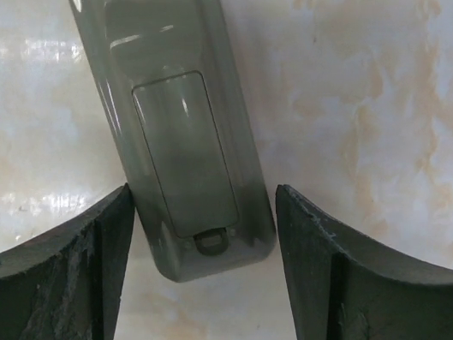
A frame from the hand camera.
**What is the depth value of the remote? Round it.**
12 centimetres

